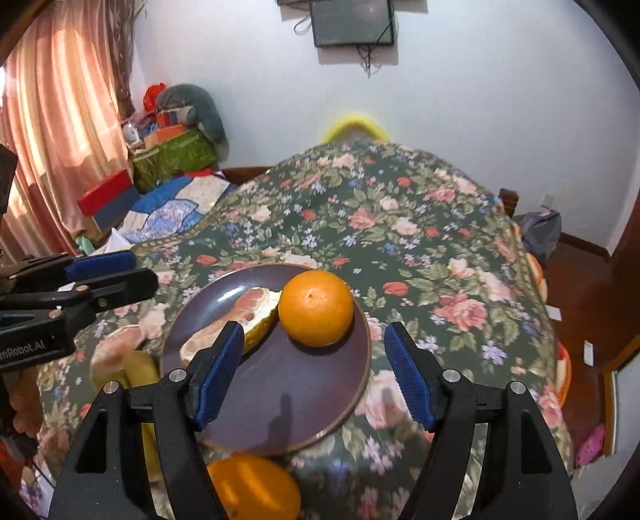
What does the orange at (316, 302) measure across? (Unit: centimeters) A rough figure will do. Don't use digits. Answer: six centimetres
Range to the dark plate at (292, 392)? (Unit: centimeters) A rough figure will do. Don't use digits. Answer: eighteen centimetres
